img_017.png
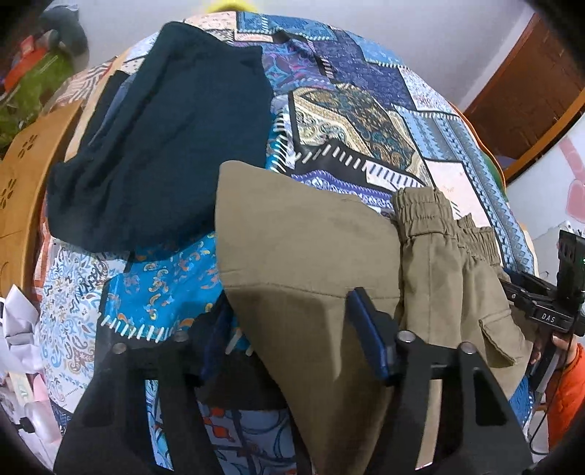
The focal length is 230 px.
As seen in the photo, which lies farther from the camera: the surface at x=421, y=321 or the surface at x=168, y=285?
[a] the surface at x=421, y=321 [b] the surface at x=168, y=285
b

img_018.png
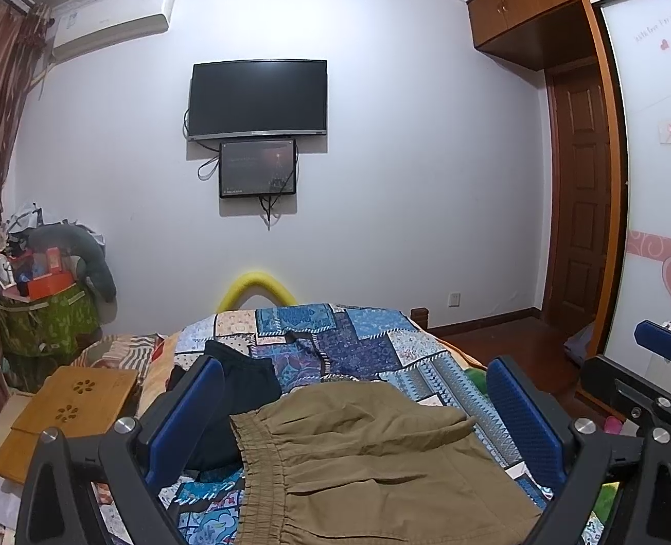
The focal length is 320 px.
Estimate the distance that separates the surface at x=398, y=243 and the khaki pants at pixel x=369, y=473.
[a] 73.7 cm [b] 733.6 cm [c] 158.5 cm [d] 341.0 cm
c

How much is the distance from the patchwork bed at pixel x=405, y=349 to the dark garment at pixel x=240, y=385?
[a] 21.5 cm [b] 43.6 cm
b

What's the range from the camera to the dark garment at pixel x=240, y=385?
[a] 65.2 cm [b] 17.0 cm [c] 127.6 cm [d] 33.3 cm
a

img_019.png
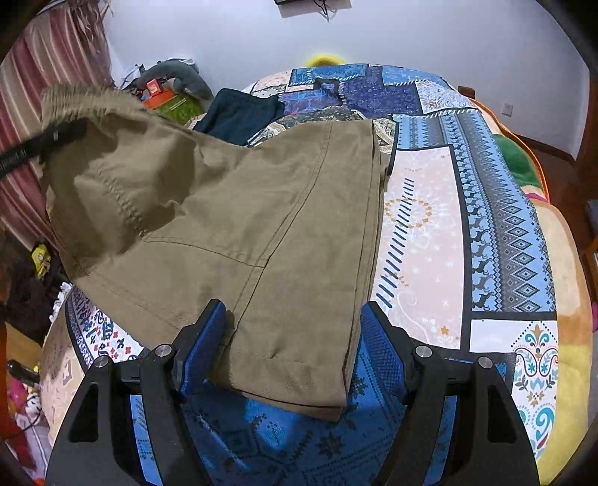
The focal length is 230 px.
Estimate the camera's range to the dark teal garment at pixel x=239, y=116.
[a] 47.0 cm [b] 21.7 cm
a

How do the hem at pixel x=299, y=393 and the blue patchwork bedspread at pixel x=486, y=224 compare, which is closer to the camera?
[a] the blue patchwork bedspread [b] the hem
b

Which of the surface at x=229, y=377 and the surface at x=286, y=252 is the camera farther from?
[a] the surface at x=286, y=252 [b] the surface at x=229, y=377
a

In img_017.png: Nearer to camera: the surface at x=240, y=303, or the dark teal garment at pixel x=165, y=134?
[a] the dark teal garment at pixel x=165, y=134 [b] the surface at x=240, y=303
b

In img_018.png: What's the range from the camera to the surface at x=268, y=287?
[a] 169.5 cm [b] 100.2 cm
a

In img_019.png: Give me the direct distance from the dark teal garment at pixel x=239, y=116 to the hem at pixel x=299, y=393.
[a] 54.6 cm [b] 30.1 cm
a

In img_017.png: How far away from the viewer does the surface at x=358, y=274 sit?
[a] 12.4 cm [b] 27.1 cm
a

